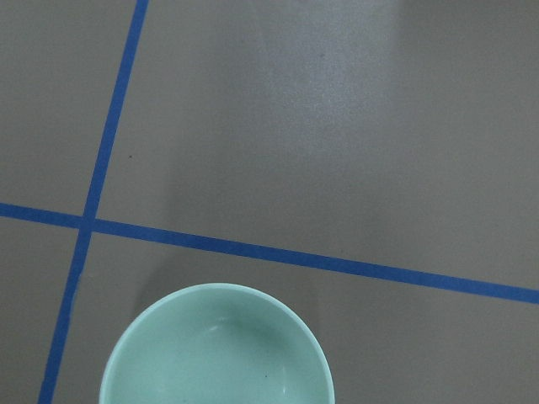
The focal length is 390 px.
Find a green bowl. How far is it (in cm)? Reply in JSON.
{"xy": [214, 342], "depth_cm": 27.2}
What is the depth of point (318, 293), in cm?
28.5
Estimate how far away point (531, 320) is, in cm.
28.3
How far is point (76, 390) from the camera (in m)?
0.274
